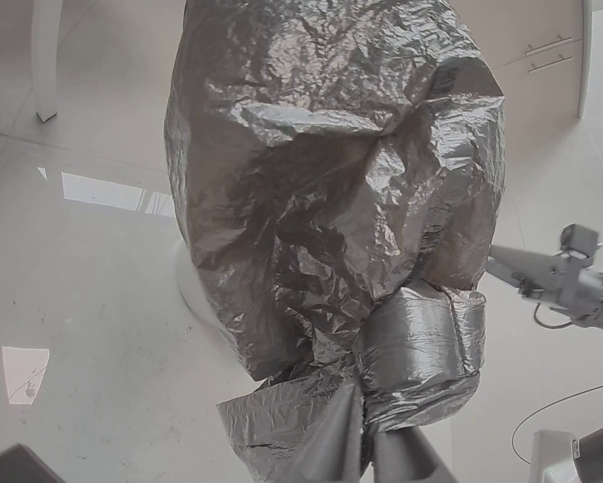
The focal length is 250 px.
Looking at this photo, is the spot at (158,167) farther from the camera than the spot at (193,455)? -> Yes.
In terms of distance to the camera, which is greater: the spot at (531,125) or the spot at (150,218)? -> spot at (531,125)
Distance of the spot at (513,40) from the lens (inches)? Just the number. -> 15.8
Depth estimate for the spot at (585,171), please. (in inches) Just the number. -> 21.1
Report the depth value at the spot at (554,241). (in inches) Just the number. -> 24.4
